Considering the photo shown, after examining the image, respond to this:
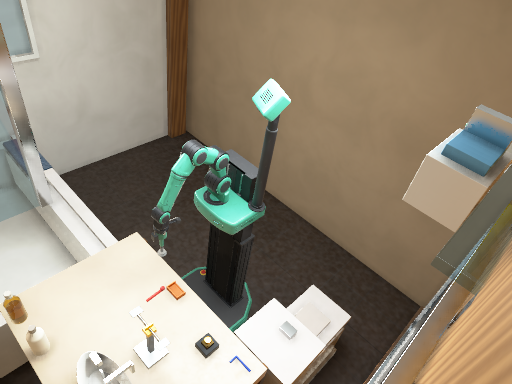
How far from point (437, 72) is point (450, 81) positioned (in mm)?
95

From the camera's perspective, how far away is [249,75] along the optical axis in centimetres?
344.3

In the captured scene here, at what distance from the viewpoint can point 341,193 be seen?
324.1cm

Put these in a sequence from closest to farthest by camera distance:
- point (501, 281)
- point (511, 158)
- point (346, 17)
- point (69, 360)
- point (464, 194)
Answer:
point (501, 281)
point (464, 194)
point (511, 158)
point (69, 360)
point (346, 17)

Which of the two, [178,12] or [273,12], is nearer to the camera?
[273,12]

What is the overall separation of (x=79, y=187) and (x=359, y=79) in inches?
105.88

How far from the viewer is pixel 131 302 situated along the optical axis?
1.868 m

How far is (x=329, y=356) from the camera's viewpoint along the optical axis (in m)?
2.614

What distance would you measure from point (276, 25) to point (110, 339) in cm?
251.7

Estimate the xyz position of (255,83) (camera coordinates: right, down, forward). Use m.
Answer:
(-0.005, -0.985, 3.430)

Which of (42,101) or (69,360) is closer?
(69,360)

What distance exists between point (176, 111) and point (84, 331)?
293.0cm

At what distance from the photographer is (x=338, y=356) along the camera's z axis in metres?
2.708

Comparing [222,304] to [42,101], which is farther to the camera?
[42,101]

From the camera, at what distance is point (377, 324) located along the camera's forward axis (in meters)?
2.948

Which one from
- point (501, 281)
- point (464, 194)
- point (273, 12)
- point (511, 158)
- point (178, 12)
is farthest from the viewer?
point (178, 12)

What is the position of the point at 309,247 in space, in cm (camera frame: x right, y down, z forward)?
(48.8, 50.6, 344.3)

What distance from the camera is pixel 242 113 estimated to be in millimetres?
3721

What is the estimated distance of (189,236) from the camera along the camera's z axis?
10.953 ft

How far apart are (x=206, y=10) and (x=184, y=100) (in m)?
1.034

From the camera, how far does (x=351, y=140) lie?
2.950 meters

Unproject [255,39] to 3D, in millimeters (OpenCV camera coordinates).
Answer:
(-4, -1300, 3220)

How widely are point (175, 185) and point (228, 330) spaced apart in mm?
764
